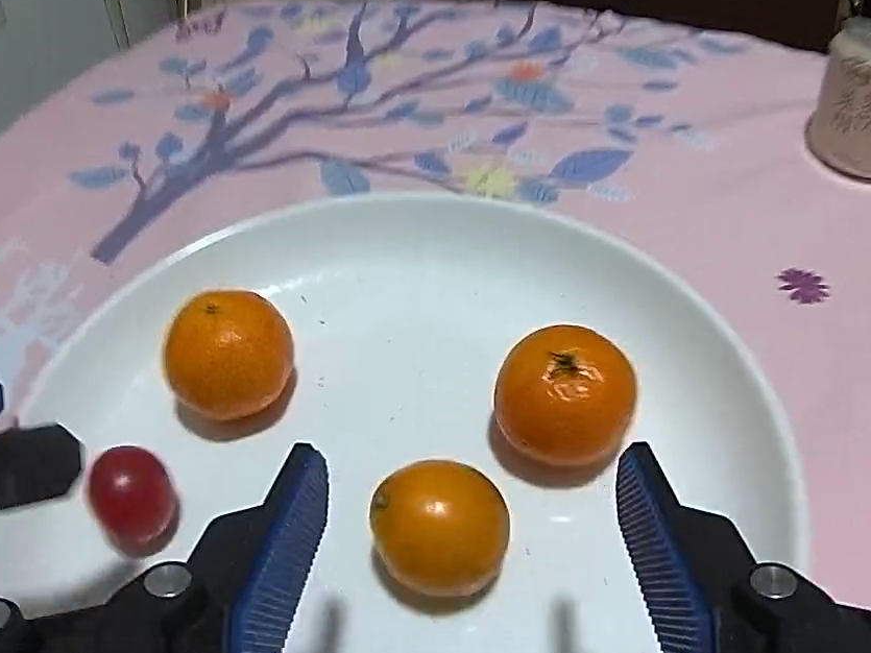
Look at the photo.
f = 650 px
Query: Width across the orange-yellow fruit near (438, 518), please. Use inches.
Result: 1.4
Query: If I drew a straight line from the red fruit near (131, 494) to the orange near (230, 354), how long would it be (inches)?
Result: 2.2
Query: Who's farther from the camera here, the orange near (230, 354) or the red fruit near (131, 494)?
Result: orange
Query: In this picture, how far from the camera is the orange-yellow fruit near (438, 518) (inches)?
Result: 6.1
